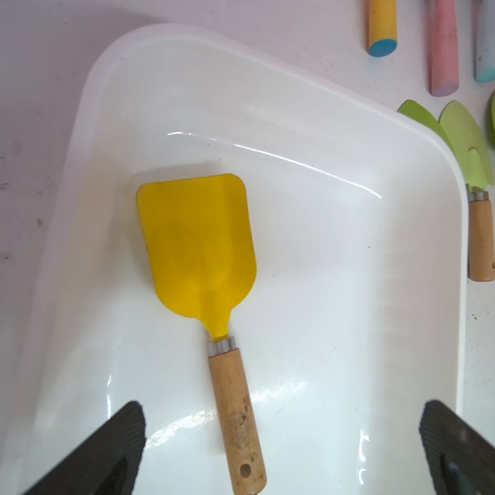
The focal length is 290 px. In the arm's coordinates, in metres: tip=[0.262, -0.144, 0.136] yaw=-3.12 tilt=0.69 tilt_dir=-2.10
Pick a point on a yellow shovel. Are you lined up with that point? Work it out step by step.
Yellow shovel: pixel (197, 243)
Going straight down, the gripper lands at: (221, 356)
Gap right in the picture: about -0.018 m
Gap up in the picture: about 0.067 m
Picture right, in the arm's axes = (cos(yaw), sin(yaw)) = (cos(-3.12), sin(-3.12)) = (-1.000, -0.022)
Picture up, in the arm's axes = (-sin(yaw), cos(yaw)) = (0.022, -1.000)
Move = gap right * picture right + gap up * picture up = -0.018 * (-1.000, -0.022) + 0.067 * (0.022, -1.000) = (0.019, -0.067) m
New position = tip + move = (0.262, -0.144) + (0.019, -0.067) = (0.281, -0.211) m
Length of the move = sqrt(0.019^2 + (-0.067)^2) = 0.070 m
Lined up (within 0.02 m)? 0.070 >= 0.02, so no
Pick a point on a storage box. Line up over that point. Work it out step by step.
Storage box: pixel (383, 278)
Going straight down, the gripper lands at: (221, 356)
Gap right in the picture: about 0.143 m
Gap up in the picture: about 0.049 m
Picture right, in the arm's axes = (cos(yaw), sin(yaw)) = (cos(-3.12), sin(-3.12)) = (-1.000, -0.022)
Picture up, in the arm's axes = (-sin(yaw), cos(yaw)) = (0.022, -1.000)
Move = gap right * picture right + gap up * picture up = 0.143 * (-1.000, -0.022) + 0.049 * (0.022, -1.000) = (-0.142, -0.052) m
New position = tip + move = (0.262, -0.144) + (-0.142, -0.052) = (0.120, -0.196) m
Length of the move = sqrt((-0.142)^2 + (-0.052)^2) = 0.151 m
Lined up to begin with (within 0.02 m)? 0.151 >= 0.02, so no
